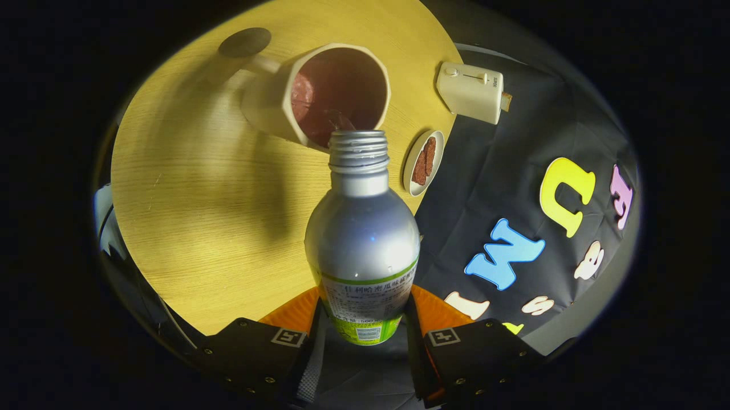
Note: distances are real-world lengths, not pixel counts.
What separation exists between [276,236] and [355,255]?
0.214 meters

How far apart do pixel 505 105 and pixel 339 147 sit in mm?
525

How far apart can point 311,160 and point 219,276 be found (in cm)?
23.5

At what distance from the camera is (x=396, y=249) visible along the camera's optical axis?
78 mm

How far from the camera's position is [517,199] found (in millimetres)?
543

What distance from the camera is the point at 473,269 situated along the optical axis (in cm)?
66.0

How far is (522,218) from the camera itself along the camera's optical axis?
53.8 cm

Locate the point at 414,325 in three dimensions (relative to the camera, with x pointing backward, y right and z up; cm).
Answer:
(-8.5, 2.5, -7.3)

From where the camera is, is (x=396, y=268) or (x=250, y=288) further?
(x=250, y=288)

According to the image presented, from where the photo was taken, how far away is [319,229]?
80 millimetres

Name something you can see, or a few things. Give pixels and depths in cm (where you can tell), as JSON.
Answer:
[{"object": "small oval dish", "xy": [422, 163], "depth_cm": 46.2}, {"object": "cream toaster-like appliance", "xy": [470, 91], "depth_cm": 27.0}, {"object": "silver bottle", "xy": [362, 239], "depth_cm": 7.4}, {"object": "dark round coaster", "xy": [245, 41]}, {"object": "cream cup", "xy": [267, 102]}, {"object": "wooden table", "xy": [205, 194]}]

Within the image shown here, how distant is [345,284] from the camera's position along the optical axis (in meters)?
0.080

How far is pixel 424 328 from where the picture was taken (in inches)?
3.04

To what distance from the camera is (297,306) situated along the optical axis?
0.101 metres

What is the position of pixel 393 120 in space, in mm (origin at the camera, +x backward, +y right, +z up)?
(-305, 44, 196)

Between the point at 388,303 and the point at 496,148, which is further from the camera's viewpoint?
the point at 496,148

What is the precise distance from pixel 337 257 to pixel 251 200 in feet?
0.578

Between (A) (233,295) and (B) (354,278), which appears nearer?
(B) (354,278)
